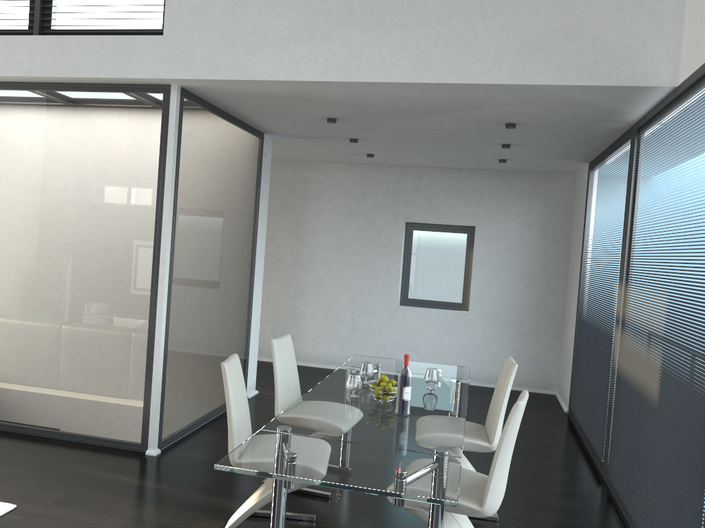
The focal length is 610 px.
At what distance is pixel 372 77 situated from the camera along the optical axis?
395 cm

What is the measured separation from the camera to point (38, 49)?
446 centimetres

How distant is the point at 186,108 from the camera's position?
4.57 m

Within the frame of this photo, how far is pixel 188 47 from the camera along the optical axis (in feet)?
13.8

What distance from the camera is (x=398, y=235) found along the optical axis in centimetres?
785

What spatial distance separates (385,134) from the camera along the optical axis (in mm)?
5723

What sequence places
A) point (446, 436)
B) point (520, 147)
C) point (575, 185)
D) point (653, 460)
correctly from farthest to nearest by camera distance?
point (575, 185)
point (520, 147)
point (653, 460)
point (446, 436)

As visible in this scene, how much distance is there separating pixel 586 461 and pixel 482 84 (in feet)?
10.5

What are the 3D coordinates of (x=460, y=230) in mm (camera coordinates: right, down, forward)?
(1392, -431, 7889)

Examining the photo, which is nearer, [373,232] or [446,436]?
[446,436]

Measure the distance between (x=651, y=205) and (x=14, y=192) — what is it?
182 inches

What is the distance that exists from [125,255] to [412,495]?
3.10 metres

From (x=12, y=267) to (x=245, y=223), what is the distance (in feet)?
6.62

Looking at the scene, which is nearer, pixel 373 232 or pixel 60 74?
pixel 60 74

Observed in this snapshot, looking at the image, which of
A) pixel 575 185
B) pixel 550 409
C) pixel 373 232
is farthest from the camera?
pixel 373 232

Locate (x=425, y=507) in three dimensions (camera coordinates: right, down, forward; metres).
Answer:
(0.35, 1.16, 2.91)

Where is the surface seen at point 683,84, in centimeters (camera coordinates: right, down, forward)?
(188, -102, 346)

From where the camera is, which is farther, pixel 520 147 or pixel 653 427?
pixel 520 147

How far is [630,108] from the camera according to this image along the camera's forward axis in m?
4.16

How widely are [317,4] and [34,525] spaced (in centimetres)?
354

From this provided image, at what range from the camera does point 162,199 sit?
4432mm

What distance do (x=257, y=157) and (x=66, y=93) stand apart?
191 centimetres

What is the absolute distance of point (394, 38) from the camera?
3.92 metres
